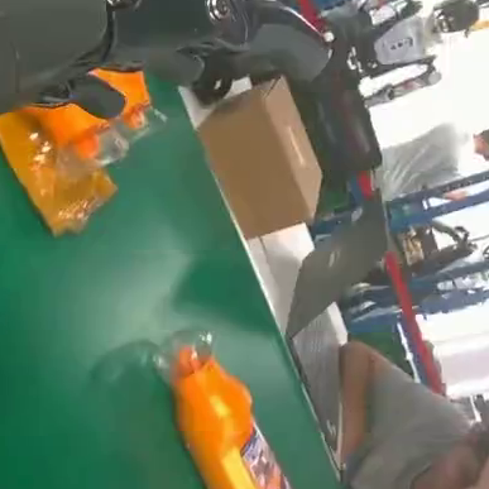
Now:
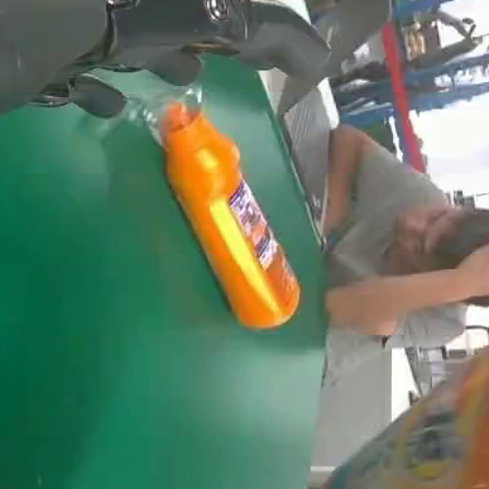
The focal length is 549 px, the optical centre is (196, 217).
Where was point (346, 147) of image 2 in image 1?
[357, 363]
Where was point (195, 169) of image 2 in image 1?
[206, 417]
